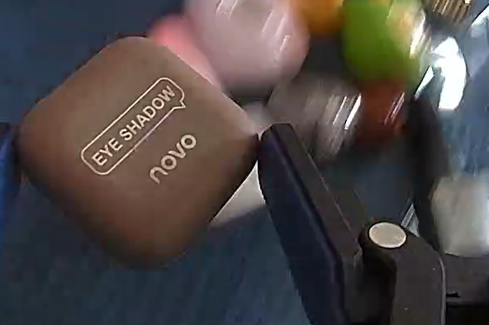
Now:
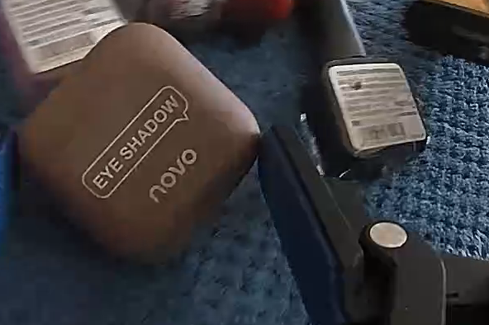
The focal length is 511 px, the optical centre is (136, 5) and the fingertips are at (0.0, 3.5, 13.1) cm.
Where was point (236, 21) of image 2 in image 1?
[362, 145]
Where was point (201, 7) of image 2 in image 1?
[338, 143]
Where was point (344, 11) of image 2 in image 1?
[445, 135]
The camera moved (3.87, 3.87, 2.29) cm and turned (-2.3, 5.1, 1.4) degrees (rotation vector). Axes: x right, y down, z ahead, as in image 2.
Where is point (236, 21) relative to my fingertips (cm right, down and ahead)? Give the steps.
Same point in image 1: (362, 145)
Lens distortion: too large to triangulate
Estimated depth ≈ 15.7 cm
Right of the camera = (x - centre x) · depth / focal length = (236 - 136) · 15.7 / 511 = 3.1 cm
Down from the camera = (y - centre y) · depth / focal length = (21 - 5) · 15.7 / 511 = 0.5 cm
Offset = (right, down, depth) - fingertips = (3.1, 0.5, 15.7) - (0.0, 3.5, 13.1) = (3.1, -3.0, 2.6) cm
Is that point where the fingertips would close? no
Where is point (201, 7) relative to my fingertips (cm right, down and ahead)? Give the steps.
Same point in image 1: (338, 143)
Lens distortion: too large to triangulate
Estimated depth ≈ 14.7 cm
Right of the camera = (x - centre x) · depth / focal length = (201 - 136) · 14.7 / 511 = 1.9 cm
Down from the camera = (y - centre y) · depth / focal length = (7 - 5) · 14.7 / 511 = 0.1 cm
Offset = (right, down, depth) - fingertips = (1.9, 0.1, 14.7) - (0.0, 3.5, 13.1) = (1.9, -3.4, 1.6) cm
Is that point where the fingertips would close? no
